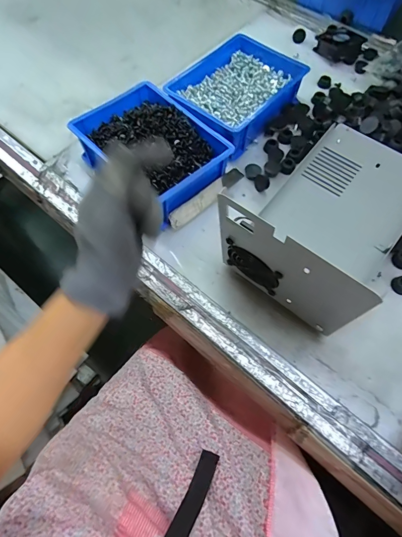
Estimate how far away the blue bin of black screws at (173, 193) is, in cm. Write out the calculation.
Opposite edges: (91, 109), (198, 194)
Real size ≈ 19.4 cm
Apparent size = √((198 - 91)² + (194 - 109)²) = 137 px
Focal length ≈ 340 px
Depth = focal length · real size / apparent size = 340 · 19.4 / 137 = 48.1 cm
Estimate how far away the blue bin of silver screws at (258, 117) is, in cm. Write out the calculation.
Opposite edges: (274, 50), (202, 122)
Real size ≈ 16.8 cm
Apparent size = √((274 - 202)² + (122 - 50)²) = 102 px
Depth = focal length · real size / apparent size = 340 · 16.8 / 102 = 56.0 cm
